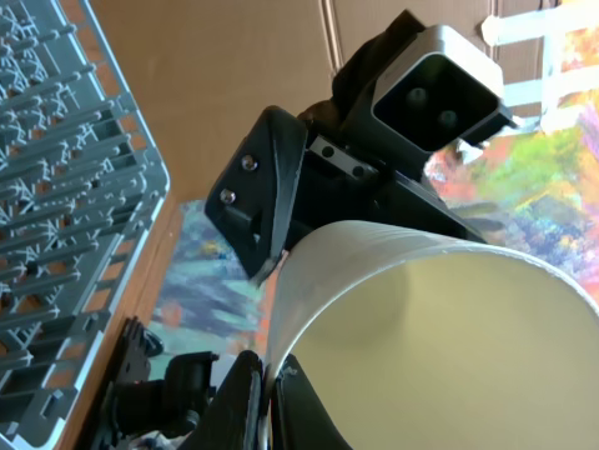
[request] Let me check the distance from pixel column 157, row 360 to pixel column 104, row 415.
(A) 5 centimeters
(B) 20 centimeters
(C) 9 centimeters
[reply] B
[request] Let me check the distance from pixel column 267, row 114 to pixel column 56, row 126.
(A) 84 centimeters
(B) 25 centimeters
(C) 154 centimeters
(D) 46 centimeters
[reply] D
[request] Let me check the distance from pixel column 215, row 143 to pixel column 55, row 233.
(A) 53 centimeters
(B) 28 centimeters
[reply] A
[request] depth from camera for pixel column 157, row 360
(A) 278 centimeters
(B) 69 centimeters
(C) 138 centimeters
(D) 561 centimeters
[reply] B
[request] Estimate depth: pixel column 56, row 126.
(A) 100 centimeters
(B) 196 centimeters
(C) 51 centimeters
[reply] C
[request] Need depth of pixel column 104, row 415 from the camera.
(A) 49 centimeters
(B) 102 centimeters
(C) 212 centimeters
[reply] A
